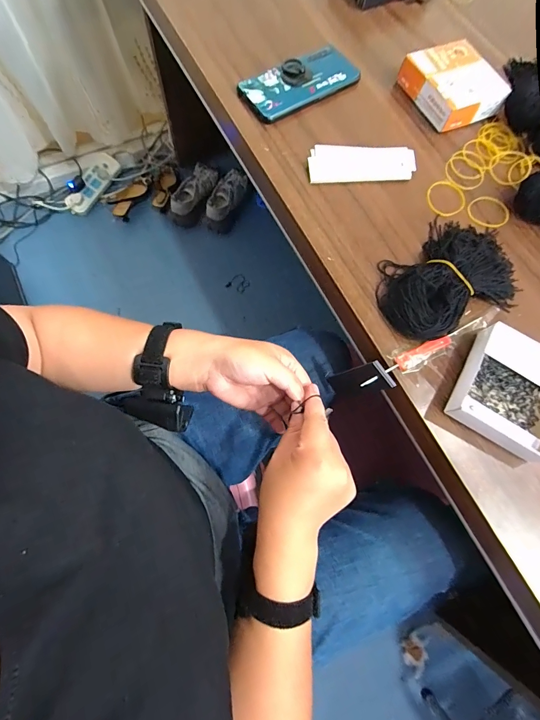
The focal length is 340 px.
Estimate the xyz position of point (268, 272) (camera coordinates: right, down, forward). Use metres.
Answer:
(-0.004, -0.292, 1.157)

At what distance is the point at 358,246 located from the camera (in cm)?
39.6

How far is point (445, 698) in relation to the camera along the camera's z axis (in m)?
0.882

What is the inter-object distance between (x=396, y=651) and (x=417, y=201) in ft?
3.669

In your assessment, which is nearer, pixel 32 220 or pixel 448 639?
pixel 448 639

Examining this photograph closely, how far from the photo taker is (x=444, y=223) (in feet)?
1.348

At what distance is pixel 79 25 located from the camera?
0.993 metres

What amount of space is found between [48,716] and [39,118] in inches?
54.66

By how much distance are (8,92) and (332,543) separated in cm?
137.1

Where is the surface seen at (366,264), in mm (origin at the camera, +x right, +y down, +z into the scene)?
(109, -108, 389)

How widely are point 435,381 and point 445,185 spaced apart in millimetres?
254

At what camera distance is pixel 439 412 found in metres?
0.346

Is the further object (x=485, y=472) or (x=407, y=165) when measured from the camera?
(x=407, y=165)

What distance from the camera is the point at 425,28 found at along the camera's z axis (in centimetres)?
54.1

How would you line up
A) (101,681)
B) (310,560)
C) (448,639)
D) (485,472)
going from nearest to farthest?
1. (101,681)
2. (310,560)
3. (485,472)
4. (448,639)

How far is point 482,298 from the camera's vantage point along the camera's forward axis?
384 millimetres

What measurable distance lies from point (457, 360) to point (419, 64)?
15.45 inches

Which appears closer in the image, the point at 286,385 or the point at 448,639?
the point at 286,385

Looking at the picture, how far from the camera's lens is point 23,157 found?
1.090m

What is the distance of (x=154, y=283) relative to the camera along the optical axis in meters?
1.197

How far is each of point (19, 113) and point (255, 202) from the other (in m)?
0.729

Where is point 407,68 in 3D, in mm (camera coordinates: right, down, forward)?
(183, -387, 458)

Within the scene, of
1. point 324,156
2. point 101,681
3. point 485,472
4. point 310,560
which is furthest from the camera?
point 324,156
